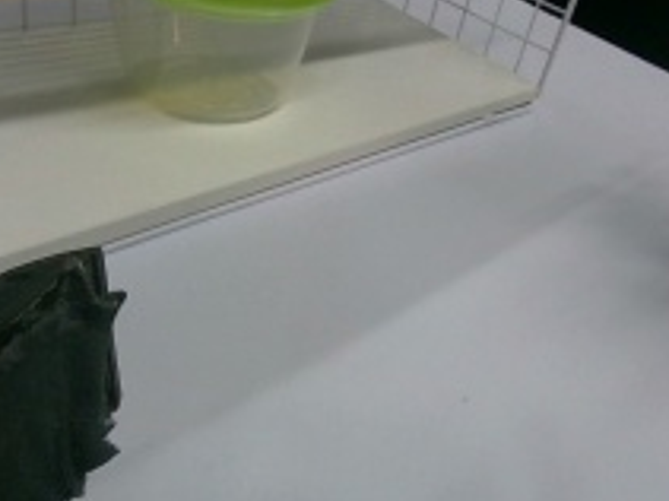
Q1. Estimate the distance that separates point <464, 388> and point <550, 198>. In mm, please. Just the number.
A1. 157

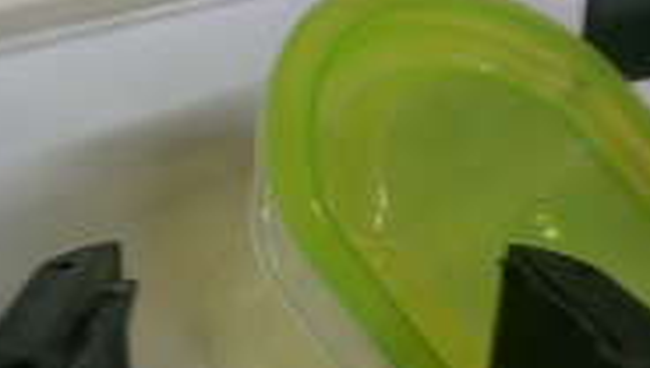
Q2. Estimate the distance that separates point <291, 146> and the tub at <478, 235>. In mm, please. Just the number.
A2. 54

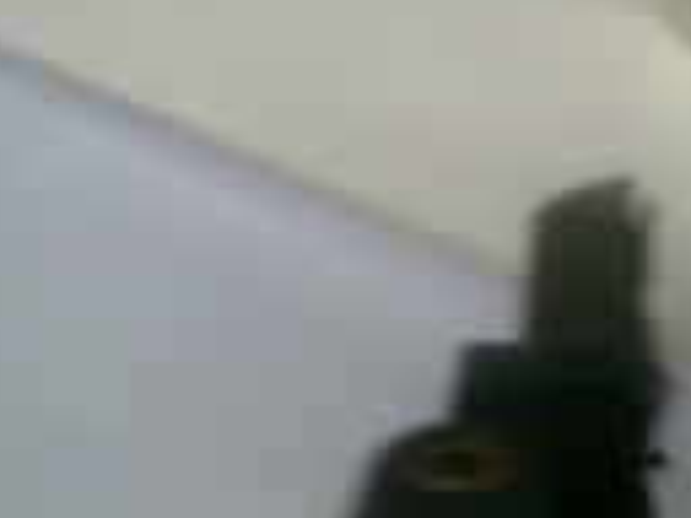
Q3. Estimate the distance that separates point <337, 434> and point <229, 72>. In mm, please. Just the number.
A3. 60

